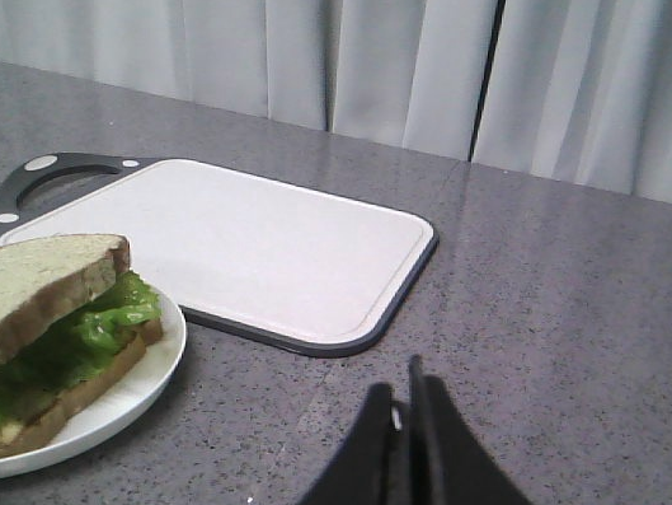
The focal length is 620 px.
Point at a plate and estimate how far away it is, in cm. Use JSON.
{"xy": [140, 387], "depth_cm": 36.5}
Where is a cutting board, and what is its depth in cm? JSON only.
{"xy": [290, 266], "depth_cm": 49.9}
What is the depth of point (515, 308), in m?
0.500
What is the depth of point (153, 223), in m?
0.533
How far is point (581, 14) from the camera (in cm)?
68.8
